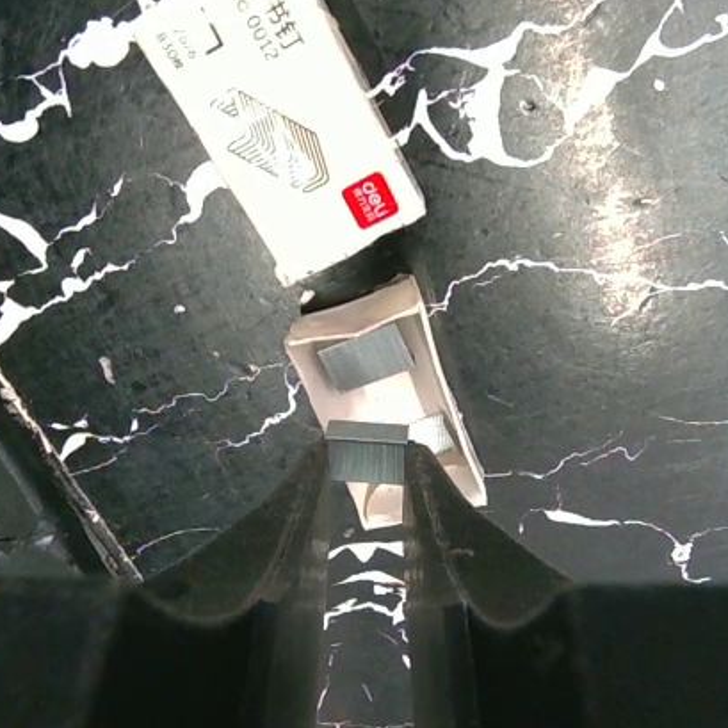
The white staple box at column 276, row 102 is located 7.3 cm from the end effector's fingertips.
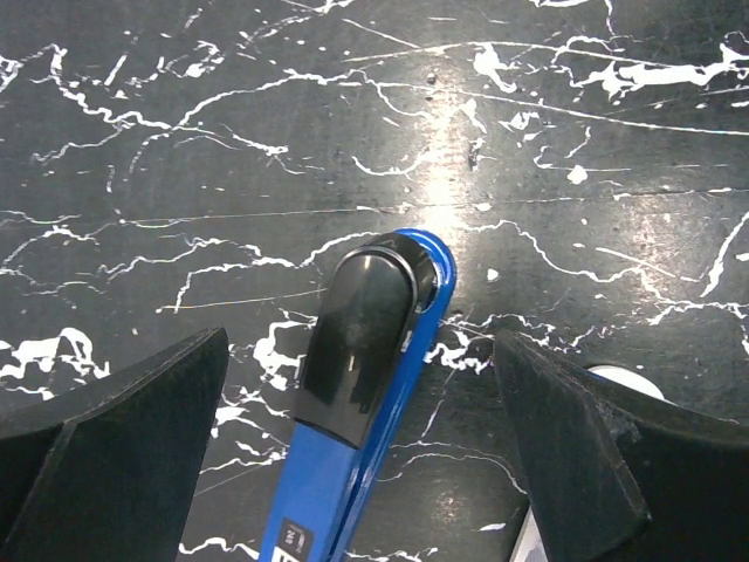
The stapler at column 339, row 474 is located 4.4 cm from the end effector's fingertips.
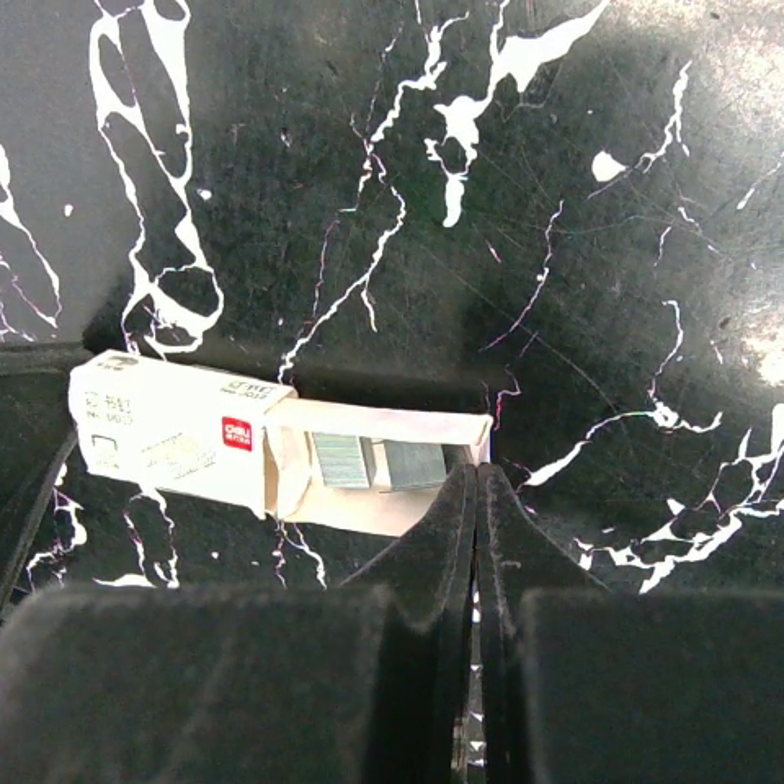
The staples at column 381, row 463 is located 2.6 cm from the end effector's fingertips.
